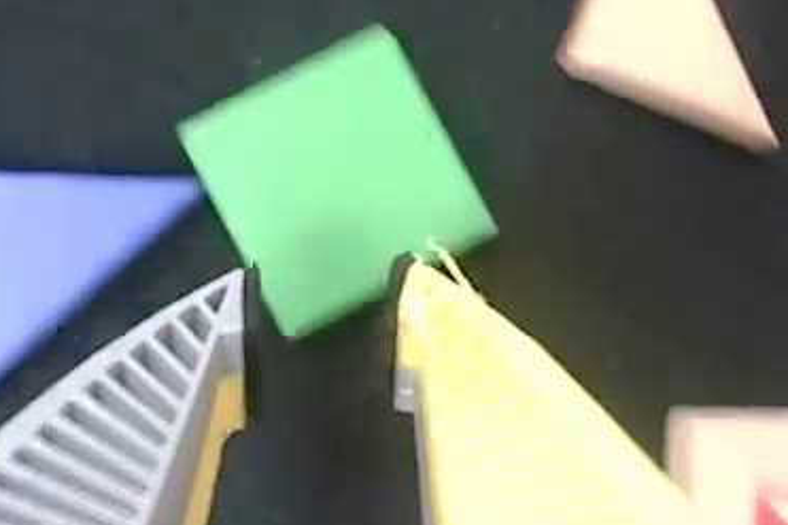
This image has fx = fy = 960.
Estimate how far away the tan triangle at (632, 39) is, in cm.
14.6
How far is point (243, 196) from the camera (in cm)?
14.2
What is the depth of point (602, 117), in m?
0.156
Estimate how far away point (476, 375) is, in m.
0.107
